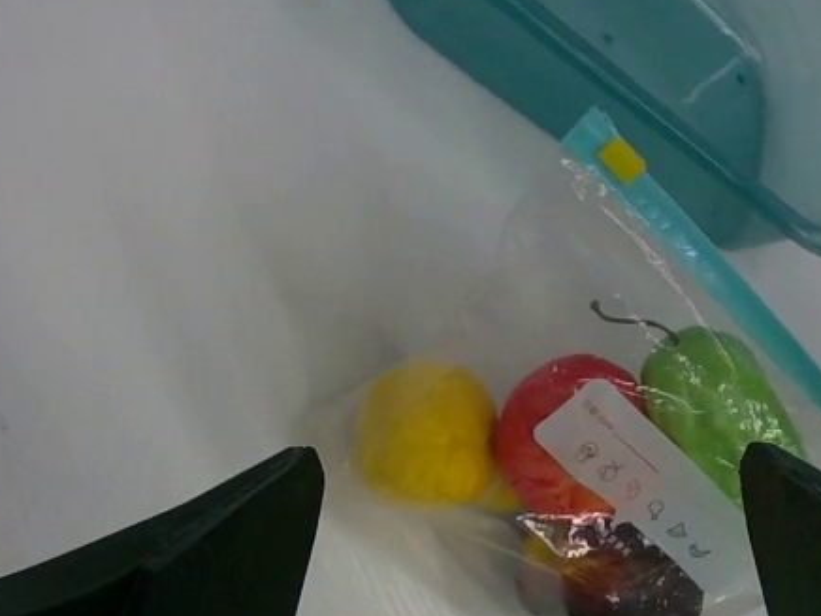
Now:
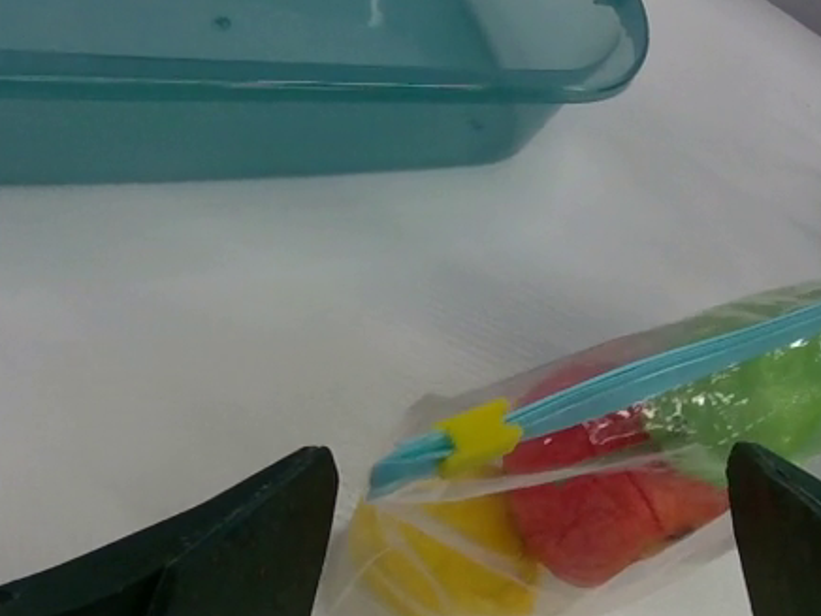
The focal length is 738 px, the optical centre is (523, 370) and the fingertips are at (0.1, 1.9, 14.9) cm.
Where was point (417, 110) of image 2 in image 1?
[691, 170]
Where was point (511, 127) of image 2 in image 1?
[736, 229]
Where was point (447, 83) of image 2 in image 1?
[718, 164]
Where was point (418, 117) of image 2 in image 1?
[687, 176]
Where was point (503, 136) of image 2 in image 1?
[726, 232]
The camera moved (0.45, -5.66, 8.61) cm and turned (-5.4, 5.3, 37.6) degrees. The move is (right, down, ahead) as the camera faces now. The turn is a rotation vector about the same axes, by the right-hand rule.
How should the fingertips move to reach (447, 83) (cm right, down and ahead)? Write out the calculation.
Same point in image 1: (718, 164)
Lens distortion: small
With the camera's turn undone = (718, 164) rotated by (5.4, -5.3, -37.6) degrees = (466, 37)
Disparity in y = 37 - 83 = -46 px
Pixels from centre = 37 - 370 = -333 px
Depth = (focal length * move down - pixels from centre * move ahead) / disparity = (738 * (-5.66) - (-333) * 8.61) / (-46) = (-4177.08 - (-2867.13)) / (-46) = -1309.95 / (-46) = 28.5 cm
Right of the camera = (x - centre x) * depth / focal length = (447 - 523) * 28.5 / 738 = -2.9 cm
Down from the camera = (y - centre y) * depth / focal length = (83 - 370) * 28.5 / 738 = -11.1 cm
Offset = (right, down, depth) - fingertips = (-2.9, -11.1, 28.5) - (0.1, 1.9, 14.9) = (-3.0, -13.0, 13.6) cm
Between the fingers? no
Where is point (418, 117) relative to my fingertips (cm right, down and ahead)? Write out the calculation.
Same point in image 1: (687, 176)
Lens distortion: small
With the camera's turn undone = (687, 176) rotated by (5.4, -5.3, -37.6) degrees = (448, 66)
Disparity in y = 66 - 117 = -51 px
Pixels from centre = 66 - 370 = -304 px
Depth = (focal length * move down - pixels from centre * move ahead) / disparity = (738 * (-5.66) - (-304) * 8.61) / (-51) = (-4177.08 - (-2617.44)) / (-51) = -1559.64 / (-51) = 30.6 cm
Right of the camera = (x - centre x) * depth / focal length = (418 - 523) * 30.6 / 738 = -4.4 cm
Down from the camera = (y - centre y) * depth / focal length = (117 - 370) * 30.6 / 738 = -10.5 cm
Offset = (right, down, depth) - fingertips = (-4.4, -10.5, 30.6) - (0.1, 1.9, 14.9) = (-4.5, -12.4, 15.7) cm
Between the fingers? no
